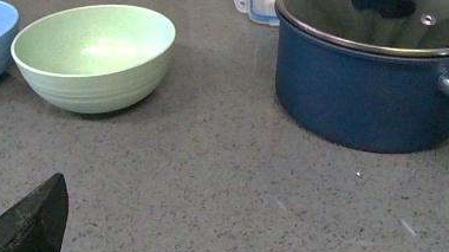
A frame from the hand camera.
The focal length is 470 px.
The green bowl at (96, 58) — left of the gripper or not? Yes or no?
yes

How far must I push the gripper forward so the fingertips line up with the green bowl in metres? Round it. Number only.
0.32

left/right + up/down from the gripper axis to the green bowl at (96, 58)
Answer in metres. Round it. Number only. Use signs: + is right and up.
(-0.12, -0.13)

